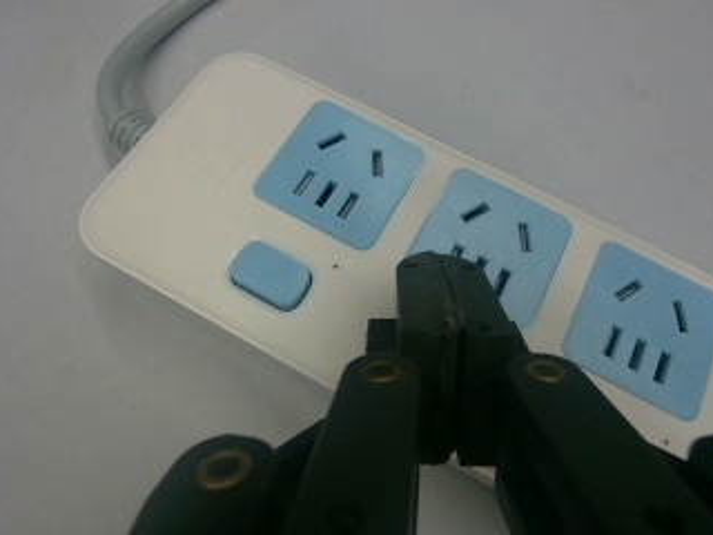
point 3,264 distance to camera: 14.7 cm
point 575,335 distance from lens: 10.9 cm
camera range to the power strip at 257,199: 12.2 cm
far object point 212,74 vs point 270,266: point 212,74
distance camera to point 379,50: 17.6 cm
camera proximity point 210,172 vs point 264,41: point 210,172
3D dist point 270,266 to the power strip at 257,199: 1.9 cm
